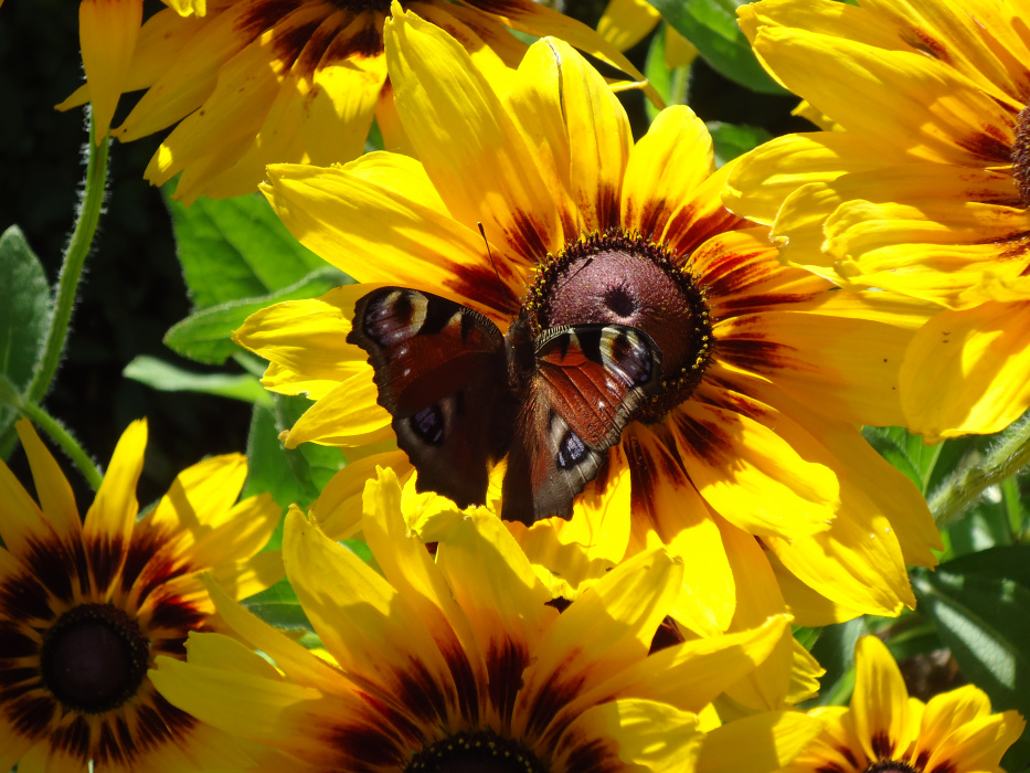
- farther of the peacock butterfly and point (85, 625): Point (85, 625)
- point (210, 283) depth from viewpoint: 38.6 centimetres
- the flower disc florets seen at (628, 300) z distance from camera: 28.0 centimetres
